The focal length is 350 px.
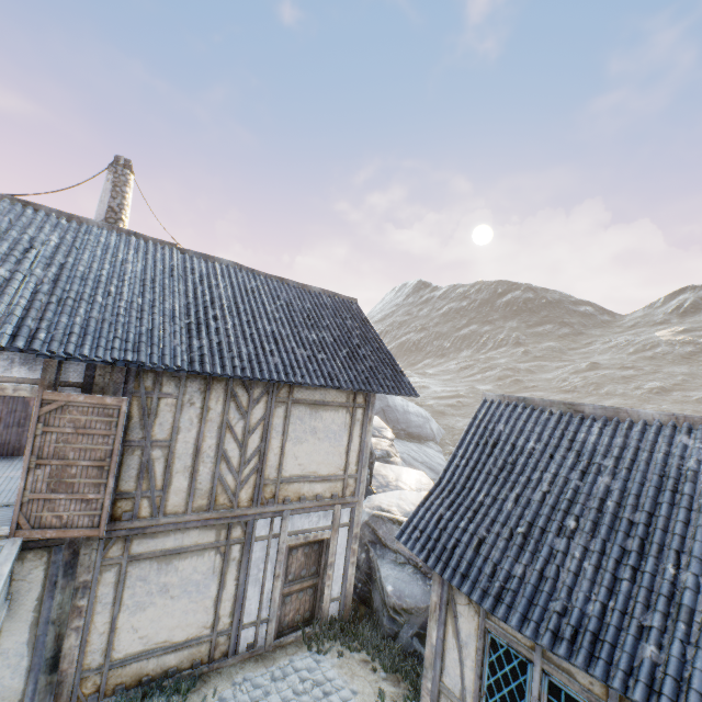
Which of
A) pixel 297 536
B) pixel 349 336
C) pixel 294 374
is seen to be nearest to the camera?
pixel 294 374

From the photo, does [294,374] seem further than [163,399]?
Yes

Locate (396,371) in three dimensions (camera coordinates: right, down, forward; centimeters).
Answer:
(128, 57, 986)

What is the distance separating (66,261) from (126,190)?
600cm

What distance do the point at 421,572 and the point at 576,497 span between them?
4.85 meters

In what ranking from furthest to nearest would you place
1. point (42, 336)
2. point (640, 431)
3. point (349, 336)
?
point (349, 336), point (640, 431), point (42, 336)

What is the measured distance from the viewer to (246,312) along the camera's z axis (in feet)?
27.7

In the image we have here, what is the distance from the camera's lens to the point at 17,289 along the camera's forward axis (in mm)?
5695

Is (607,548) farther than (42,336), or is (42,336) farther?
(42,336)

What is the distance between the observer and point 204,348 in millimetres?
6711

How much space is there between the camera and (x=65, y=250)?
7023mm

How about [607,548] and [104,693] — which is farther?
[104,693]

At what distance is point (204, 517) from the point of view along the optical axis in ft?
22.4

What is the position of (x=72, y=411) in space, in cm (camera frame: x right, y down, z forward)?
(-437, 96, 552)

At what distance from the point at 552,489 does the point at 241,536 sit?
6.02m

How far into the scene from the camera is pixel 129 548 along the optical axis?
618 centimetres

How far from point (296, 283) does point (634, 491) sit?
938 cm

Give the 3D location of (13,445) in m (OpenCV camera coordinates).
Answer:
(-8.82, 2.48, 9.18)

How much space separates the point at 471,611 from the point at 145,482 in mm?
5993

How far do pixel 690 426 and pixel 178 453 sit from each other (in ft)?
28.2

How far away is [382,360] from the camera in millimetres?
9898

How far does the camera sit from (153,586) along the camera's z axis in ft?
20.9

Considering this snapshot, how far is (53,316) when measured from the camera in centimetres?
561
